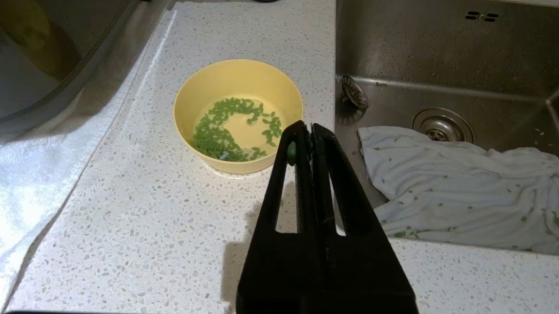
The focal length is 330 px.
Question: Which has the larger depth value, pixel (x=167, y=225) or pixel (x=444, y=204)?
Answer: pixel (x=444, y=204)

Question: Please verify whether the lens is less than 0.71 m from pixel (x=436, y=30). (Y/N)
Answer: Y

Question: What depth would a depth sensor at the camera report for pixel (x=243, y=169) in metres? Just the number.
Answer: 0.281

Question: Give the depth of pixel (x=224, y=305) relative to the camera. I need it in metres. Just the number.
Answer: 0.255

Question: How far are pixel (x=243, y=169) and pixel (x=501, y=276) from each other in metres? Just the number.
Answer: 0.239

